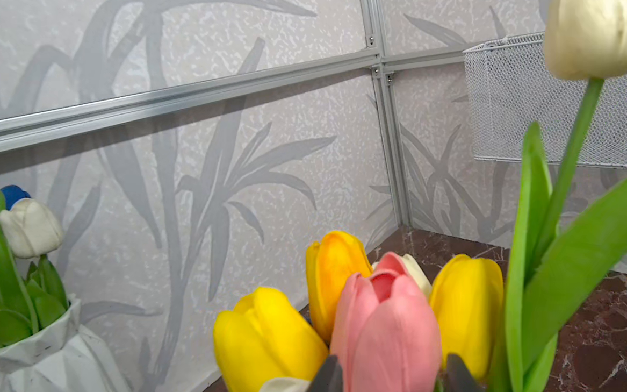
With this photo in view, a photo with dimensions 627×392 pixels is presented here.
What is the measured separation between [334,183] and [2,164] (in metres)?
0.48

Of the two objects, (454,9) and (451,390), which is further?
(454,9)

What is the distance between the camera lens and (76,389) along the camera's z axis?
37.2 centimetres

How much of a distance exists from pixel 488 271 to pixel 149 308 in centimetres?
54.2

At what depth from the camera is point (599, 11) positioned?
90mm

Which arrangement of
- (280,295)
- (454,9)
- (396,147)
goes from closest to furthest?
(280,295)
(454,9)
(396,147)

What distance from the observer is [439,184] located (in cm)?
81.1

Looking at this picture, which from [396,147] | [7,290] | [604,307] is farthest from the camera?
[396,147]

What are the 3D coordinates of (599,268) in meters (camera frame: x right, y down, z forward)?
(0.088, 0.021, 0.097)

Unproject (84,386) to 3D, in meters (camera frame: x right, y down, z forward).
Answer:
(-0.191, 0.152, 0.377)

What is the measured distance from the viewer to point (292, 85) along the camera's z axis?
26.82 inches

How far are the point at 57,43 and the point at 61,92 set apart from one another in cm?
5.2

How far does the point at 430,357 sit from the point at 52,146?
51.8cm

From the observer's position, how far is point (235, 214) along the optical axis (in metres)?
0.65

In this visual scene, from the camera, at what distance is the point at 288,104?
0.68 metres

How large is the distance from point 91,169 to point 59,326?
0.21 m

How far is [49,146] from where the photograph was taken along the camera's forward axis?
19.32 inches

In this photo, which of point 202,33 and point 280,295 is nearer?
point 280,295

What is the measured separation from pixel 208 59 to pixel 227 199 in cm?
20.7

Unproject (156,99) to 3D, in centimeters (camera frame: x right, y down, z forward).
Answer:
(-19.3, -11.8, 51.0)

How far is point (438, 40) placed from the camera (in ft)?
2.24

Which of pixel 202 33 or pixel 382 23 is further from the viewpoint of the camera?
pixel 382 23

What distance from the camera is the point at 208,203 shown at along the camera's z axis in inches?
24.26
